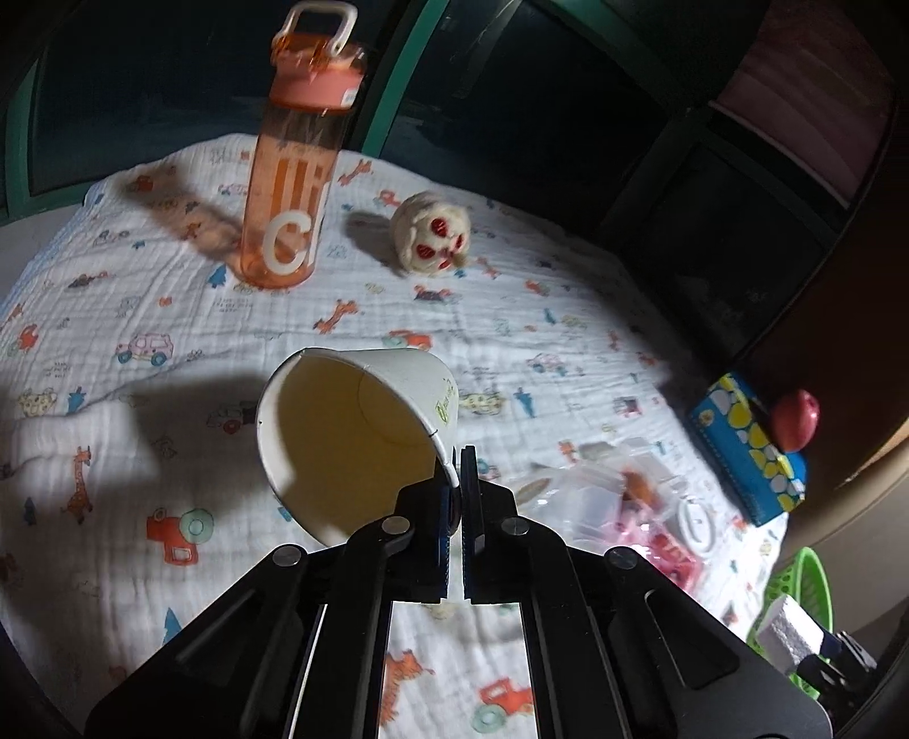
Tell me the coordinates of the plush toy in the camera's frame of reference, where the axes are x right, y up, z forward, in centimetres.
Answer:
[-2.5, 12.9, 33.0]
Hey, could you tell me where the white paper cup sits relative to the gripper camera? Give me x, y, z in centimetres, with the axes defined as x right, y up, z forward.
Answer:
[-4.9, -3.3, 15.7]
